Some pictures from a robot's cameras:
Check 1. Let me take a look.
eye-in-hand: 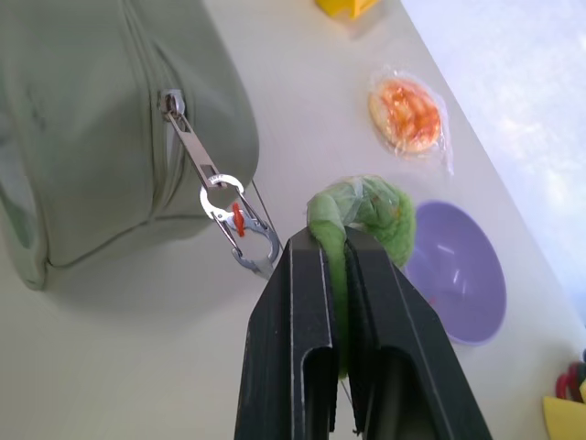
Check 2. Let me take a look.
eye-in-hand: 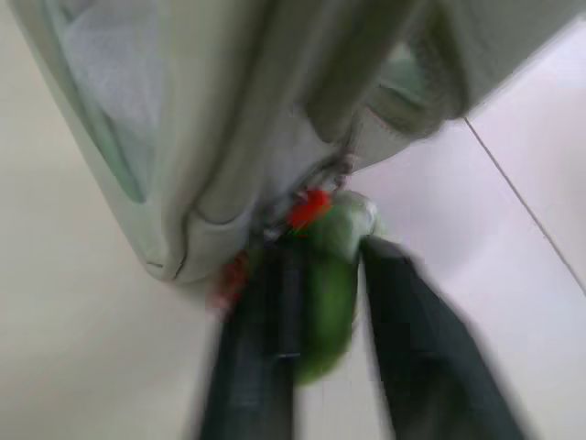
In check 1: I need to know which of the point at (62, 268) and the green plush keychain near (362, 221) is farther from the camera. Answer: The more distant is the point at (62, 268).
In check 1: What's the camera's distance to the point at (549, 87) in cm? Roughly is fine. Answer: I'd say 62 cm.
